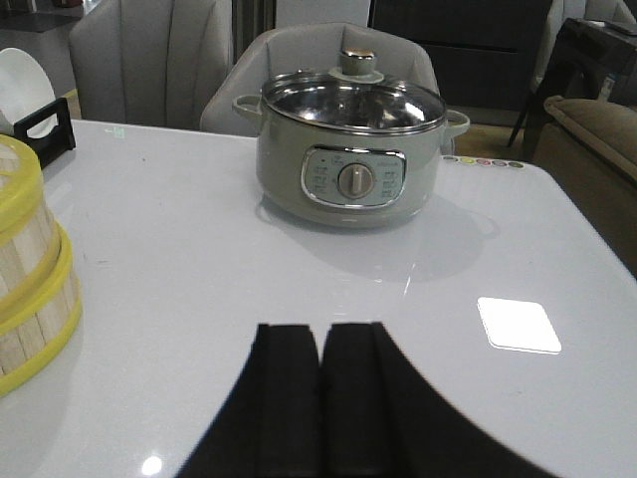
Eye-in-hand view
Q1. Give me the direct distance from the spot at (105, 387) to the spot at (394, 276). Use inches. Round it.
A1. About 12 inches.

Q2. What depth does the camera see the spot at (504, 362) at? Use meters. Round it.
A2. It's 0.45 meters away.

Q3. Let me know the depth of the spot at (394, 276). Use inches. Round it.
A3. About 22 inches.

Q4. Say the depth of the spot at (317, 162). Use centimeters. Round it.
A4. I'd say 55 centimeters.

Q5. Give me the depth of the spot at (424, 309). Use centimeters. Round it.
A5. The depth is 50 centimeters.

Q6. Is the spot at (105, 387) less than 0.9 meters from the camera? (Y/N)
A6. Y.

